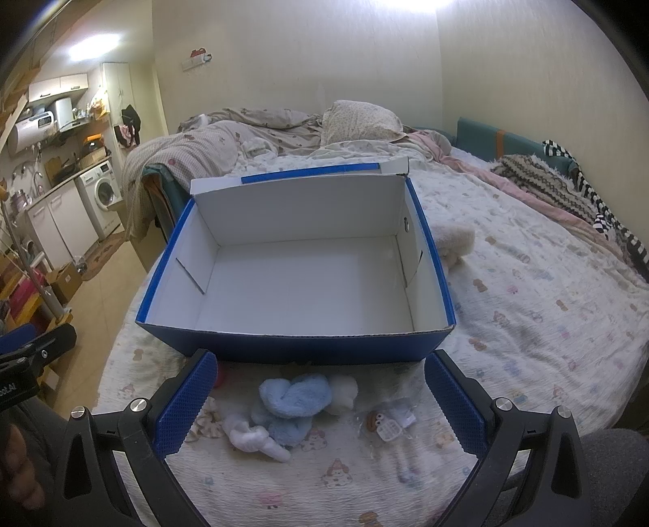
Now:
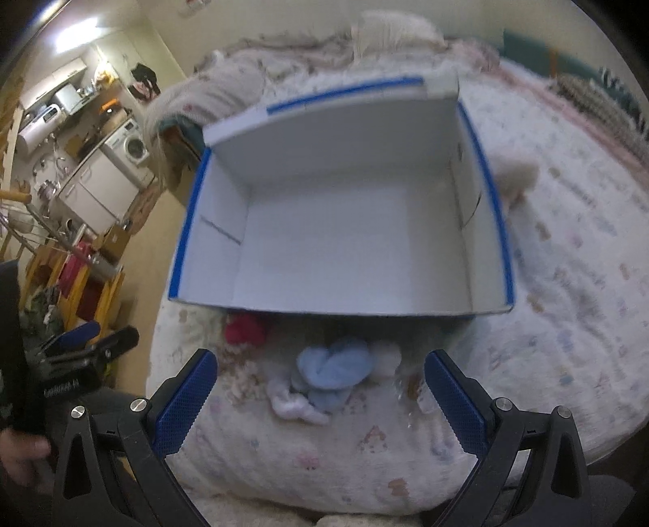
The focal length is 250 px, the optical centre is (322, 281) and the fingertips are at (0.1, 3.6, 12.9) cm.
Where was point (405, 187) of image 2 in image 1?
[357, 253]
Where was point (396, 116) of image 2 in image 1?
[355, 192]
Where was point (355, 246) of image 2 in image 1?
[311, 301]
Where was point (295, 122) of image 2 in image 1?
[268, 189]
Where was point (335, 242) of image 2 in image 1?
[293, 296]
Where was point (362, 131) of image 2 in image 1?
[326, 203]
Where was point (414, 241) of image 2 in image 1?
[364, 297]
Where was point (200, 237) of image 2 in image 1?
[172, 275]
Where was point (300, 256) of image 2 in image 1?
[260, 307]
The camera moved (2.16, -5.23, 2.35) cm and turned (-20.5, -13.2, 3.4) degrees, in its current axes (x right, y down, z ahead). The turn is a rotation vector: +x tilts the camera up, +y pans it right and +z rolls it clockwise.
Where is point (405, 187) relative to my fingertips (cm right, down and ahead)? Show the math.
In image 1: (357, 253)
Lens distortion: too large to triangulate
Depth ≈ 31.2 cm
Right of the camera ≈ 11.3 cm
Down from the camera ≈ -12.8 cm
Offset = (right, down, depth) - fingertips = (11.3, -12.8, 31.2) - (0.1, 3.6, 12.9) = (11.2, -16.4, 18.3) cm
Between the fingers? no
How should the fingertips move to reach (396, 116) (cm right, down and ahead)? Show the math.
In image 1: (355, 192)
Lens distortion: too large to triangulate
Depth ≈ 23.7 cm
Right of the camera ≈ 8.6 cm
Down from the camera ≈ -19.3 cm
Offset = (right, down, depth) - fingertips = (8.6, -19.3, 23.7) - (0.1, 3.6, 12.9) = (8.5, -22.9, 10.8) cm
Between the fingers? no
